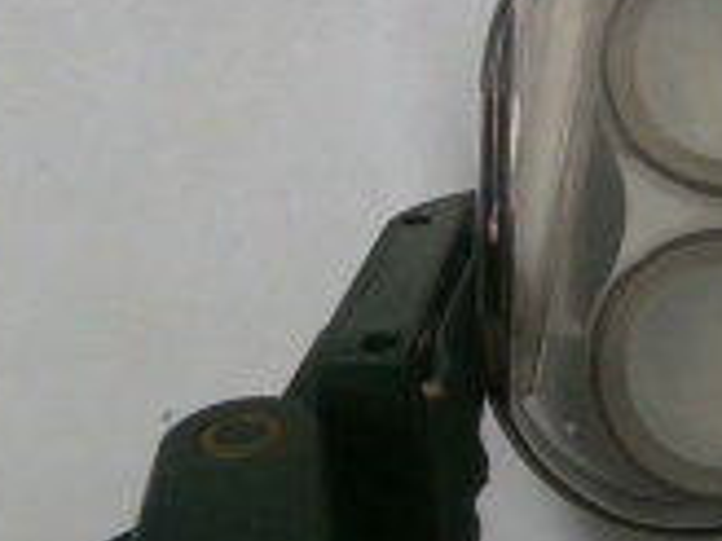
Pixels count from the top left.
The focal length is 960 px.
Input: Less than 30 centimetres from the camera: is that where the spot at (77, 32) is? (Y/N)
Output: Y
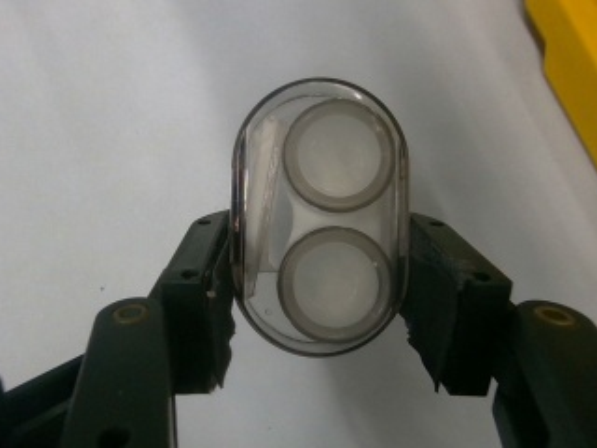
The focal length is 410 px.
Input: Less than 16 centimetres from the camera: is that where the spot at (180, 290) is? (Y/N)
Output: Y
